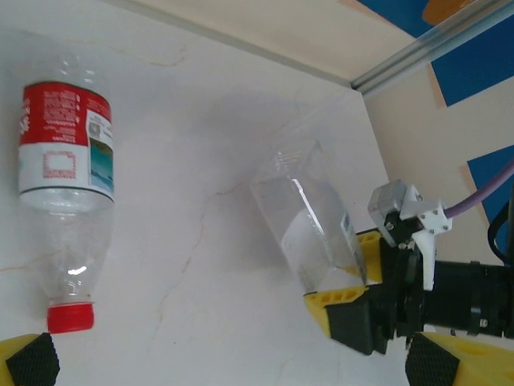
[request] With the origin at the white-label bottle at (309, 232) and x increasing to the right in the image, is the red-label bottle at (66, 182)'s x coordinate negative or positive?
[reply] negative
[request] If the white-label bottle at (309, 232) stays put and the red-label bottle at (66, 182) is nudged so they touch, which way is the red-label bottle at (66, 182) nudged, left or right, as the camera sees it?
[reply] right
